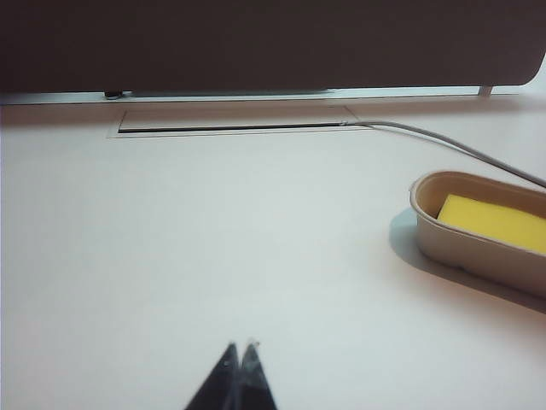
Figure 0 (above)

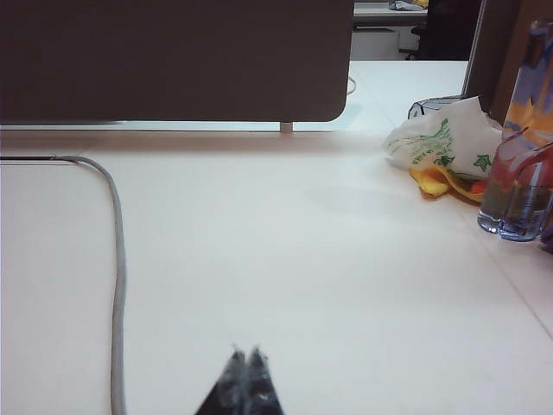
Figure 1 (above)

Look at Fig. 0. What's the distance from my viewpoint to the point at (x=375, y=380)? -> 0.243 meters
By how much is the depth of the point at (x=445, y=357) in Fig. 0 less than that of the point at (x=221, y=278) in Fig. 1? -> 0.092 meters
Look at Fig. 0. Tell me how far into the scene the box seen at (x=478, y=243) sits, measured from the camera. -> 0.298 meters
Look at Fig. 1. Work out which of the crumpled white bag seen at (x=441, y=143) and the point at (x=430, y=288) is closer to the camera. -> the point at (x=430, y=288)
